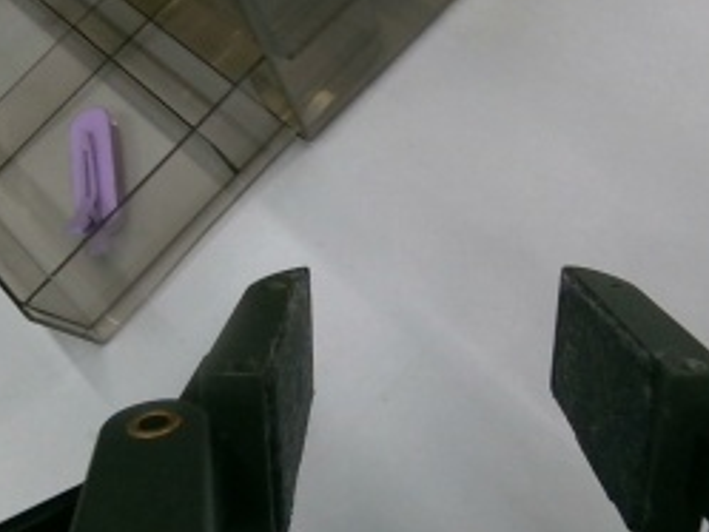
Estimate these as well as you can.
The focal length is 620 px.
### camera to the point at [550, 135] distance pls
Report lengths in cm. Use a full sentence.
From the look of it, the point at [550, 135] is 17.7 centimetres from the camera.

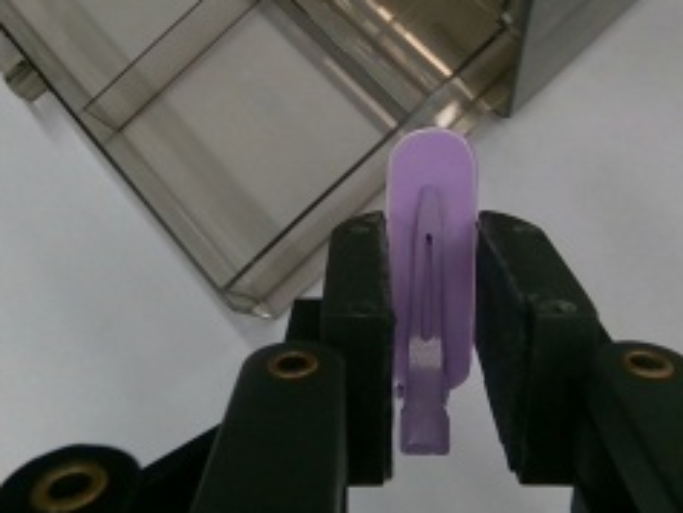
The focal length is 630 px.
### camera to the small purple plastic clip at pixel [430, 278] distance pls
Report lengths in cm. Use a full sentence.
From the look of it, the small purple plastic clip at pixel [430, 278] is 9.3 centimetres from the camera.

